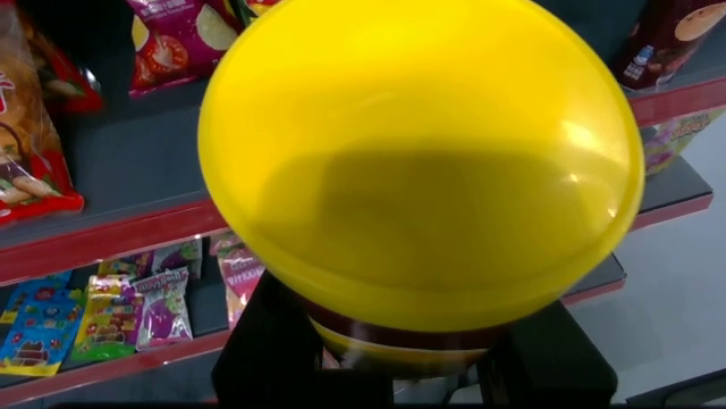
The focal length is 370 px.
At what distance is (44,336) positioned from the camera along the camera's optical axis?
69.5cm

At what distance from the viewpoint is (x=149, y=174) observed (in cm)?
38.9

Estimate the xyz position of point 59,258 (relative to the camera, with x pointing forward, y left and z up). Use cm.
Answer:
(37.2, 30.7, -4.6)

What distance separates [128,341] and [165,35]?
1.864 ft

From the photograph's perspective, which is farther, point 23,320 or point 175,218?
point 23,320

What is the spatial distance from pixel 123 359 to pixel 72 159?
0.454 meters

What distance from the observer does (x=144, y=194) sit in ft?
1.230

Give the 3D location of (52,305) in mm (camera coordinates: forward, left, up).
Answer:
(730, 615, -181)

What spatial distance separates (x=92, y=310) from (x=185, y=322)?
0.194 m

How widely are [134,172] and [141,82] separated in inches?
5.12

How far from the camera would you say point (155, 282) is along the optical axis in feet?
2.405

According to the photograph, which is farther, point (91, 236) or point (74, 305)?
point (74, 305)

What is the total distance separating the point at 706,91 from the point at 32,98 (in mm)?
716

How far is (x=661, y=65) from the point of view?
16.07 inches

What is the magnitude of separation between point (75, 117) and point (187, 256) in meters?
0.396

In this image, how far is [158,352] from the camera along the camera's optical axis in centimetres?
69.9

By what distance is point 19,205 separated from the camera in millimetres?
358

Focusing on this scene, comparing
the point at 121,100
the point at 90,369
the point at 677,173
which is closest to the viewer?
the point at 121,100

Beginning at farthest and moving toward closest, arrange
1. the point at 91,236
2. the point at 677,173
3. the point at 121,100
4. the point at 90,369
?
the point at 677,173
the point at 90,369
the point at 121,100
the point at 91,236

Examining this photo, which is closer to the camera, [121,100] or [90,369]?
[121,100]

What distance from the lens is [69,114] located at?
45.1cm

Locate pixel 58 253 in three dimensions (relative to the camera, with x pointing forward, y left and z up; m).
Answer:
(0.369, 0.306, -0.041)

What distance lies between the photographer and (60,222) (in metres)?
0.363
